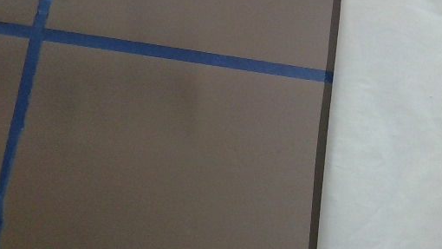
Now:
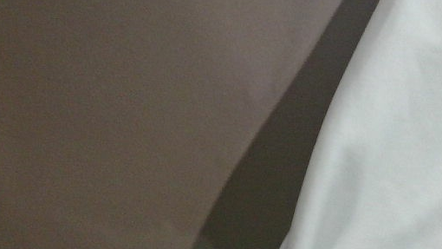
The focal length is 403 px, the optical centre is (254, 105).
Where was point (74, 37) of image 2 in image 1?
out of view
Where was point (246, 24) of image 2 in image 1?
out of view
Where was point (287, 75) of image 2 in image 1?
out of view
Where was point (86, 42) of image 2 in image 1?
out of view
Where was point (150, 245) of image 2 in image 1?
out of view
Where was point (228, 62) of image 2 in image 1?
out of view
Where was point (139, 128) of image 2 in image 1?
out of view
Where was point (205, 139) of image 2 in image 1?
out of view
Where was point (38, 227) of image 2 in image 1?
out of view
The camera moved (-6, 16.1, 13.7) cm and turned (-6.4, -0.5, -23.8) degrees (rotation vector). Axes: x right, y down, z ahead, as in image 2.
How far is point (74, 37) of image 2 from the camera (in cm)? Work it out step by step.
In image 1: out of view, so can't triangulate
Depth: about 17.3 cm
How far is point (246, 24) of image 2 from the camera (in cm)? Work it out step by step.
In image 1: out of view, so can't triangulate
Depth: about 18.1 cm
